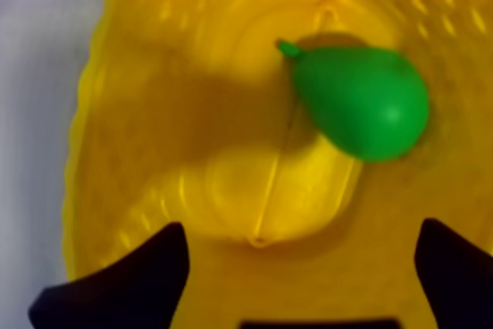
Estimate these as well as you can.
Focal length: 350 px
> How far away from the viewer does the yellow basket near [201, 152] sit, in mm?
Roughly 217 millimetres
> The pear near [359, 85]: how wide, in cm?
Roughly 7.0 centimetres
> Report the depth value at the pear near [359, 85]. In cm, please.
Roughly 16.2 centimetres
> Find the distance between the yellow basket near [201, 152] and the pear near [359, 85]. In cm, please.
Roughly 11.1 centimetres
